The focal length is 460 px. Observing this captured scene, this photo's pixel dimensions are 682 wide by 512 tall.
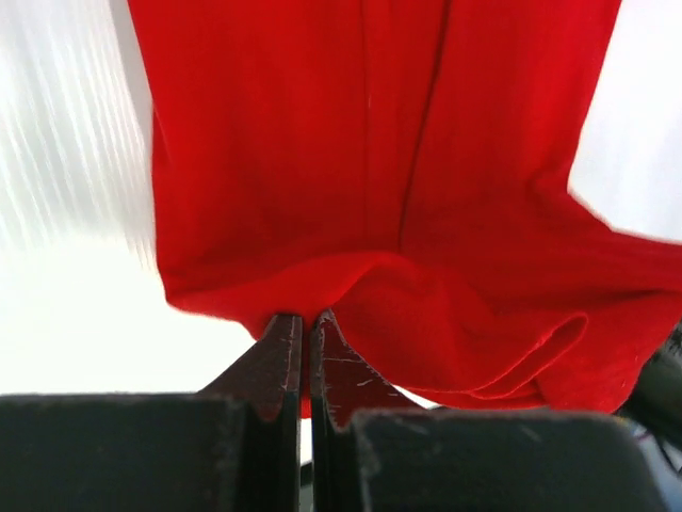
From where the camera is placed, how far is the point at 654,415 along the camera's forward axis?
0.394m

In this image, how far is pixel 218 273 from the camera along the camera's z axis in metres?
0.181

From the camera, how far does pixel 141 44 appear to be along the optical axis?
151mm

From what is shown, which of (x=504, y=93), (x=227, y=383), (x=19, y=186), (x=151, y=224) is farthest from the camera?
(x=504, y=93)

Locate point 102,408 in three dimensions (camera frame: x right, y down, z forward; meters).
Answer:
(-0.018, 0.011, 0.033)

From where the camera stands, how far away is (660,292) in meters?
0.194

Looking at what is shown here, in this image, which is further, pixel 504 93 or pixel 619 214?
pixel 619 214

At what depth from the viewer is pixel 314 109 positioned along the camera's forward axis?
18.7 cm

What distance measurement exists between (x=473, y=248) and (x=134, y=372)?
0.170 meters

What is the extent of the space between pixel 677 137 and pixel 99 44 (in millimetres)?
362

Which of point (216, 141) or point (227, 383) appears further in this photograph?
point (216, 141)

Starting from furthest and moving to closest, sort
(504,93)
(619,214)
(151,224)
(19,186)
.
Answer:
1. (619,214)
2. (504,93)
3. (151,224)
4. (19,186)

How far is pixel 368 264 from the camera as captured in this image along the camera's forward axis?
6.12 inches

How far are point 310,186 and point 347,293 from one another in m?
0.061

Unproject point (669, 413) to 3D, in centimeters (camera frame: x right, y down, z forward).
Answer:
(26.1, 12.5, 38.4)

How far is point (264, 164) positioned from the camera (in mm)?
187

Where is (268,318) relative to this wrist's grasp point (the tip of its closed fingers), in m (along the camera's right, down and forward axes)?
(-0.011, 0.000, -0.007)

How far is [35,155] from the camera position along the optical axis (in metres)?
0.153

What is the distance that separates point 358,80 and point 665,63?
22.2cm

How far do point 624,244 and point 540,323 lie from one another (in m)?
0.065

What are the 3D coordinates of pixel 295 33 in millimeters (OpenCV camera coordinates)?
(-17, -84, 172)

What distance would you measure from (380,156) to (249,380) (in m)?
0.147

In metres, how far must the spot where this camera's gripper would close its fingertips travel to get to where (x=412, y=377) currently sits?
0.044

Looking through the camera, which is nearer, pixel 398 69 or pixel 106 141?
pixel 106 141

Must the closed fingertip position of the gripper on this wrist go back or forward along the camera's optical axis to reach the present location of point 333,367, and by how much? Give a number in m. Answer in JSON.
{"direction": "back", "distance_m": 0.057}

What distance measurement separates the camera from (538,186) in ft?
0.823

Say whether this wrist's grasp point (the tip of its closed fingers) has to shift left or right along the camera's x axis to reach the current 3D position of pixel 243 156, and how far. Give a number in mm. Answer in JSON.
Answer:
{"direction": "left", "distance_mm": 27}
